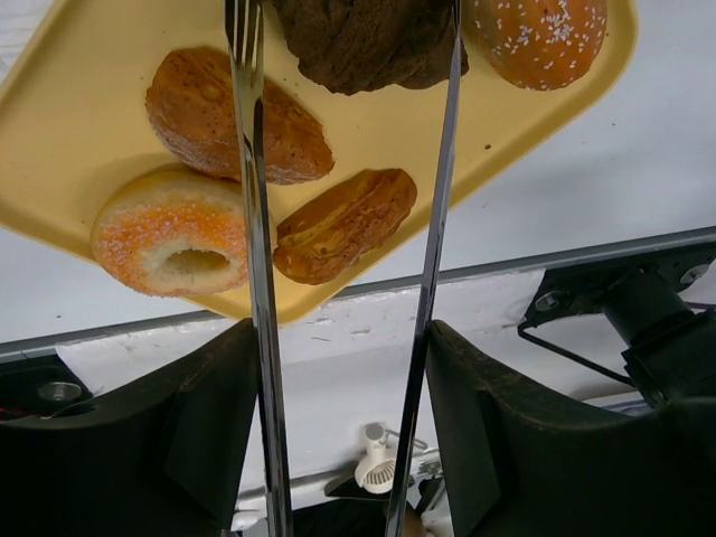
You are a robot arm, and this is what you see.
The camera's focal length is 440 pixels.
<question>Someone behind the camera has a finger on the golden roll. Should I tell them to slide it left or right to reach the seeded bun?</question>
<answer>right</answer>
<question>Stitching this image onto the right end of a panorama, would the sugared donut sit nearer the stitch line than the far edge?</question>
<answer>yes</answer>
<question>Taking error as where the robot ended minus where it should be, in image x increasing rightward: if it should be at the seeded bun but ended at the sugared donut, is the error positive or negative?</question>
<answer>negative</answer>
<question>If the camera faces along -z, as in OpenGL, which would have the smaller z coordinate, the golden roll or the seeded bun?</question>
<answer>the golden roll</answer>
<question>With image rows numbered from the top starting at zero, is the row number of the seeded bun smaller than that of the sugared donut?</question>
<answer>yes</answer>
